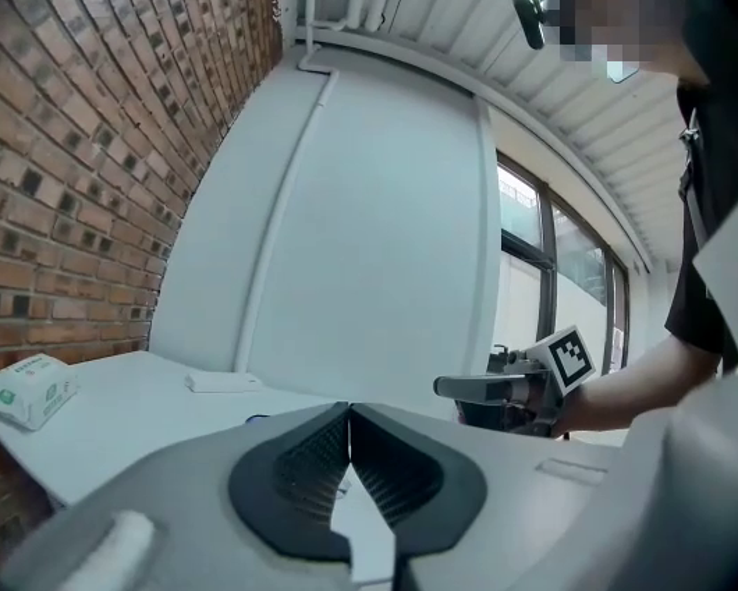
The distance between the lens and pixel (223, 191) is 26.2 in.
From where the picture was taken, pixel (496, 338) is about 50.1 in away.
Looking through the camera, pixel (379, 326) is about 30.1 in away.
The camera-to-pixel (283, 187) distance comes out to 28.0 in.
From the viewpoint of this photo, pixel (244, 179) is 27.2 in away.
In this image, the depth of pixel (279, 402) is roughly 21.8 in.
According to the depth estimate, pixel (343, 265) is 29.7 in from the camera.
